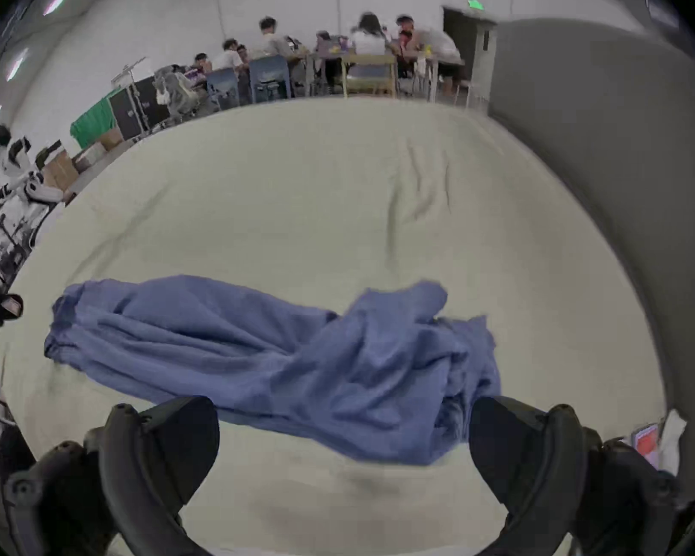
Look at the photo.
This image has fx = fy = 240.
Question: Work out how far the spot at pixel [239, 352] is from the camera's viewpoint. (in inches) Number only.
Answer: 8.3

Question: Report the depth value at the spot at pixel [254, 207]. (in inches) Number only.
Answer: 14.7

Question: How far from the spot at pixel [552, 216] is the spot at pixel [380, 275]? (in inches) Number only.
Answer: 17.3

Question: Taking depth into account, what's the distance between the spot at pixel [217, 396] and the spot at pixel [305, 87]? (in inches) Number only.
Answer: 136.3

Question: Which is the more faraway one, the spot at pixel [380, 275] or the spot at pixel [305, 87]?
Answer: spot at pixel [305, 87]

Question: Work out whether the spot at pixel [155, 204] or the spot at pixel [217, 396] is the more distant one.
Answer: spot at pixel [155, 204]

Question: More than 30 inches between the camera and the spot at pixel [552, 216]? Reply YES or NO.
Answer: NO

Question: I want to know how far the spot at pixel [239, 352] is from the spot at pixel [155, 204]. (in inches) Number only.
Answer: 17.2

